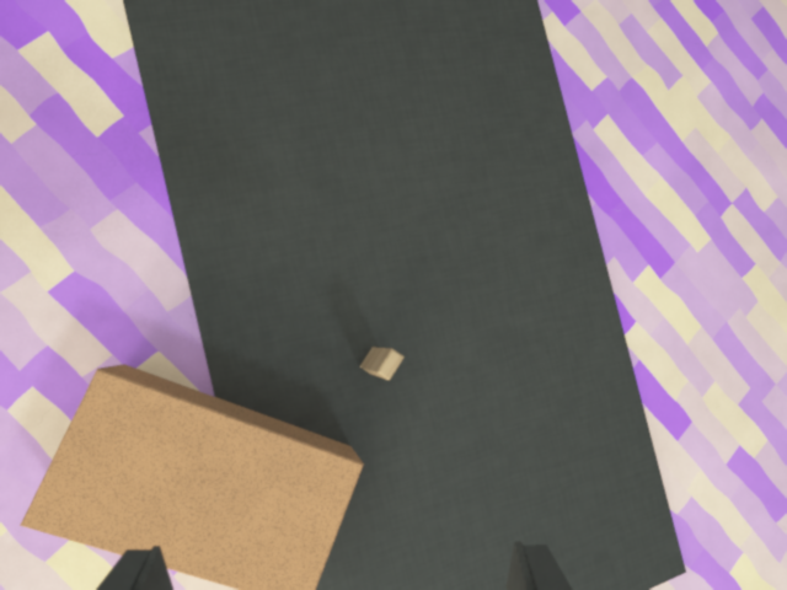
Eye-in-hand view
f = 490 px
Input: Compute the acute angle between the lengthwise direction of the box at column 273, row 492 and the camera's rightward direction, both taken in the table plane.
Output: 22 deg
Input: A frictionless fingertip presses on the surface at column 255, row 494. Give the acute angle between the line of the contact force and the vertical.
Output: 0 deg
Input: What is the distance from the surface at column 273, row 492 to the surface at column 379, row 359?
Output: 3.1 in
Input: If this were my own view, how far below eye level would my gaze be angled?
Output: 75 deg
